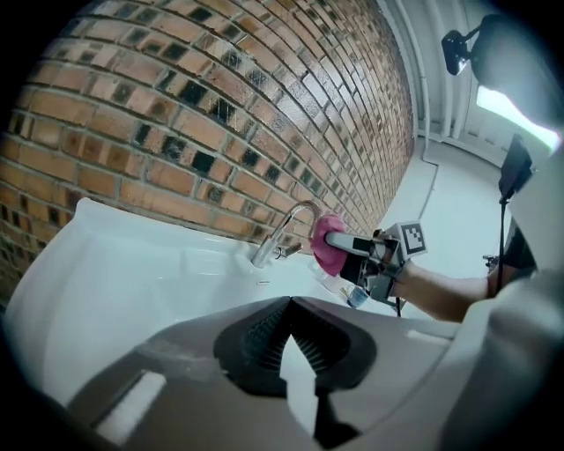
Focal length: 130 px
the spot at pixel (335, 260) observed depth ... 9 inches.
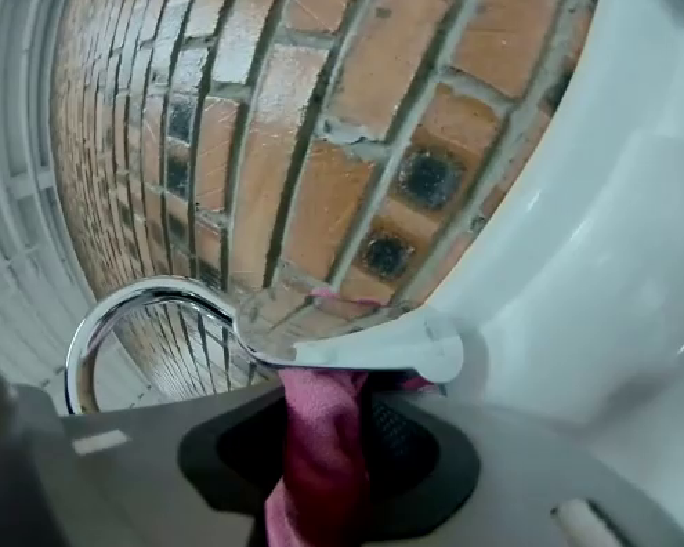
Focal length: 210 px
the spot at pixel (169, 384) observed depth ... 37 inches.
